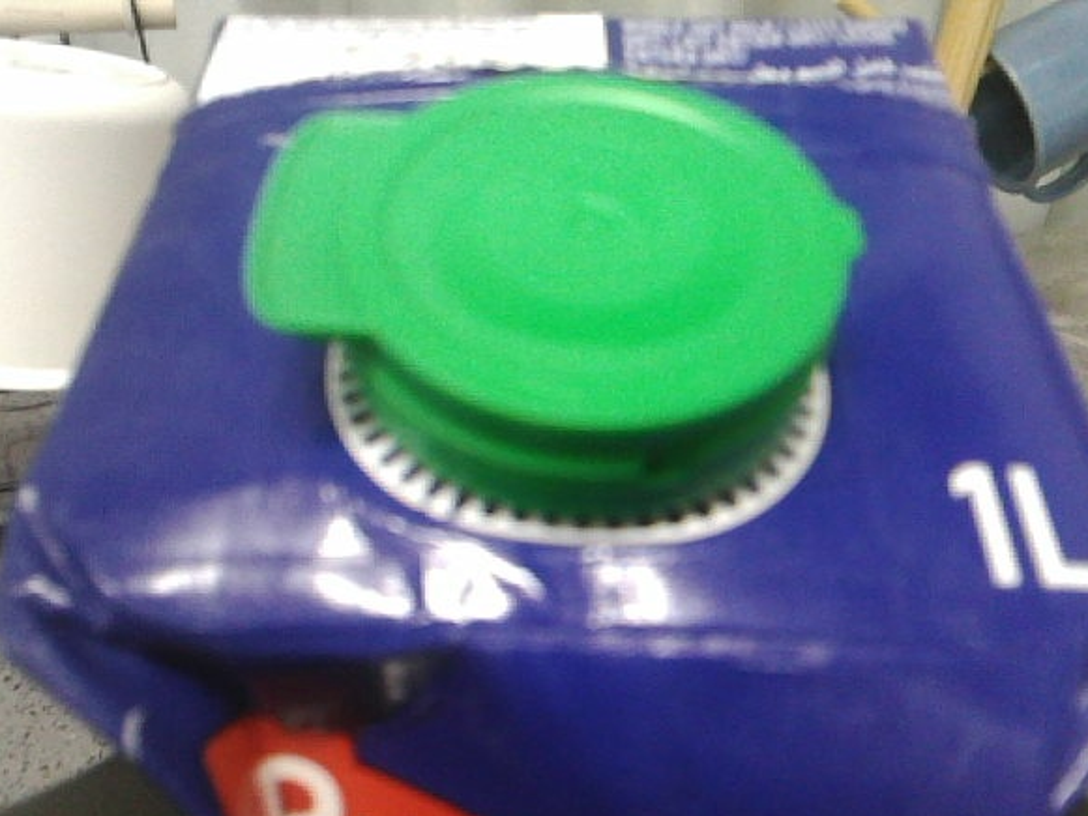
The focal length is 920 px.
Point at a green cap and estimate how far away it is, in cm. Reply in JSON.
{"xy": [581, 272], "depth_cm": 5.7}
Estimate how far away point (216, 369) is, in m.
0.063
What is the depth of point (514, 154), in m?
0.062
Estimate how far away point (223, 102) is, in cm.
8.3
